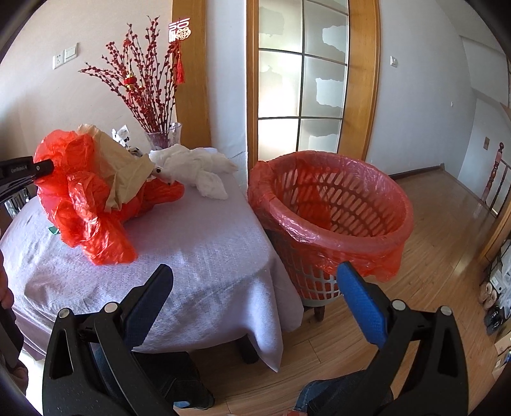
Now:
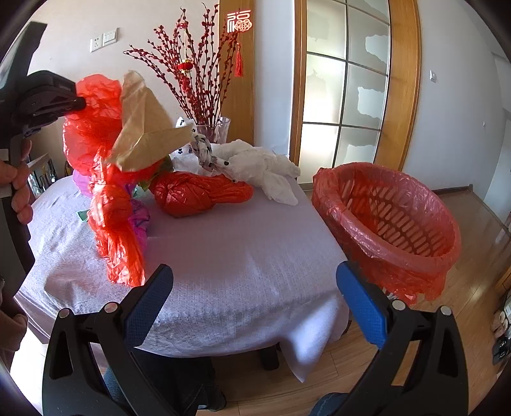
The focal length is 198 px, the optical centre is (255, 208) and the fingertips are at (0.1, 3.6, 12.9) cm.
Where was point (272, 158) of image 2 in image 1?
[205, 157]
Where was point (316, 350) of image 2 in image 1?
[271, 338]
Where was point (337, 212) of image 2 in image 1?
[265, 201]
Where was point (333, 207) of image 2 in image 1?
[263, 197]
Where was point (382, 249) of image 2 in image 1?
[310, 233]
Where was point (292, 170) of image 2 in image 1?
[228, 167]
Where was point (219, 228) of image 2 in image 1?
[156, 227]
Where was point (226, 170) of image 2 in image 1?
[161, 174]
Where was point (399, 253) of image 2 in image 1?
[329, 235]
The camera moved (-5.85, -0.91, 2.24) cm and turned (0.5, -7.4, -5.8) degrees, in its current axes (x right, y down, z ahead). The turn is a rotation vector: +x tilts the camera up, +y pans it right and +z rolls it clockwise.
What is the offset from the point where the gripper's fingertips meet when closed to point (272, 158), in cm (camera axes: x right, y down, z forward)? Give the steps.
Same point in image 1: (205, 157)
Lens distortion: too large to triangulate
Estimated depth ≈ 30.1 cm
Right of the camera ≈ 2.7 cm
Down from the camera ≈ -7.8 cm
Offset = (right, down, depth) − fingertips = (2.7, -7.8, 30.1) − (0.1, 3.6, 12.9) = (2.6, -11.4, 17.2) cm
Between the fingers? no
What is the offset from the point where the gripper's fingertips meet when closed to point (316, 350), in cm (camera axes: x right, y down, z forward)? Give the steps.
Same point in image 1: (271, 338)
Lens distortion: too large to triangulate
Estimated depth ≈ 24.6 cm
Right of the camera ≈ 9.8 cm
Down from the camera ≈ 22.9 cm
Offset = (right, down, depth) − fingertips = (9.8, 22.9, 24.6) − (0.1, 3.6, 12.9) = (9.7, 19.3, 11.7) cm
Between the fingers? no
